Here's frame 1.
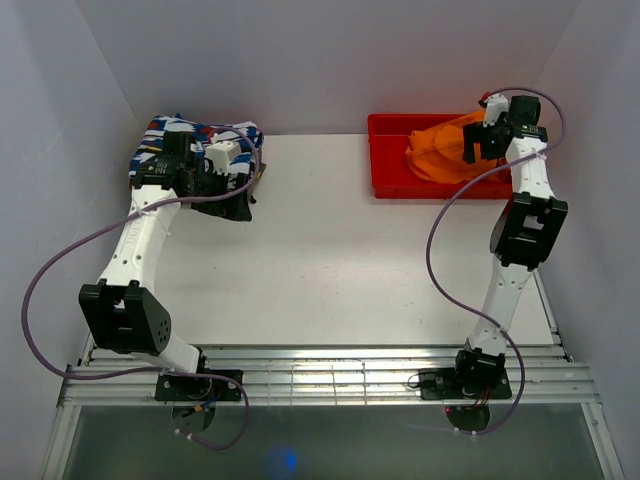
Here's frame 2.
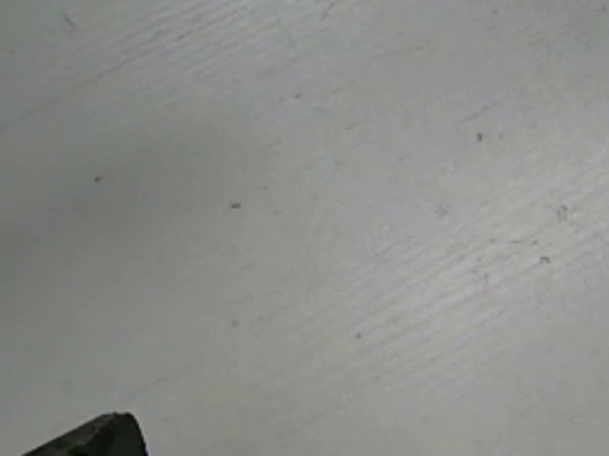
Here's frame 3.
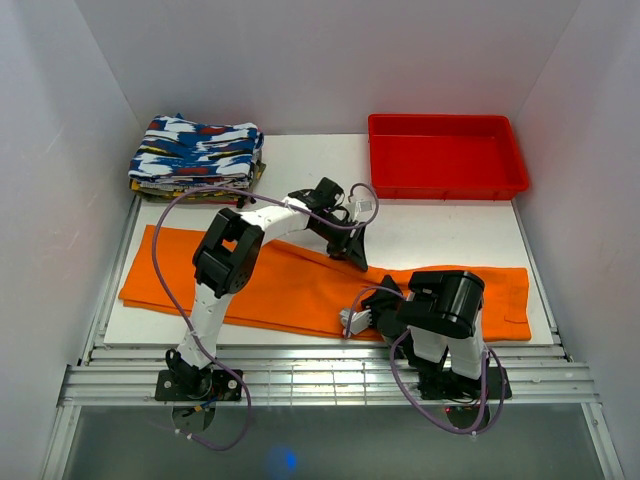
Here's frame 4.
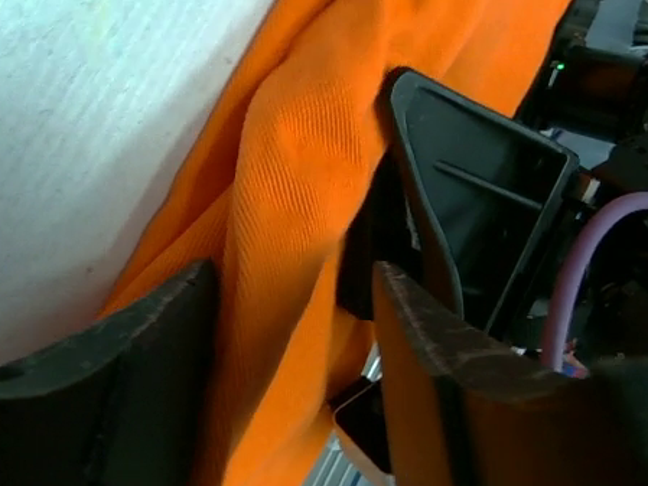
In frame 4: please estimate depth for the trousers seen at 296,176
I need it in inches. 6.1 inches
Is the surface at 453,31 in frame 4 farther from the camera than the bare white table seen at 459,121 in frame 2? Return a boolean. false
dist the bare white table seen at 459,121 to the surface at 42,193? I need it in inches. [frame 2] 5.9 inches
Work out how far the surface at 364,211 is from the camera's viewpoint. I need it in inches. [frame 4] 8.3 inches
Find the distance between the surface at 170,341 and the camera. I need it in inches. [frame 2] 13.4 inches
